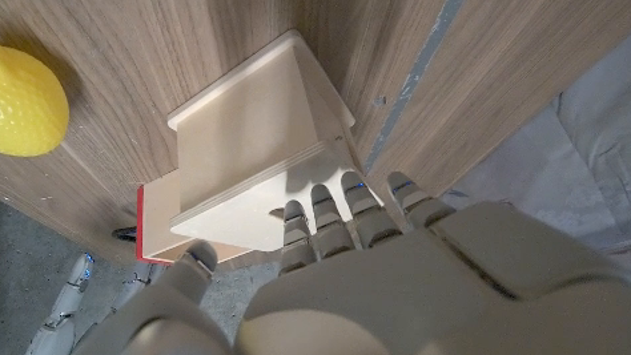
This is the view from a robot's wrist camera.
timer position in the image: No timer visible.
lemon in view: Yes.
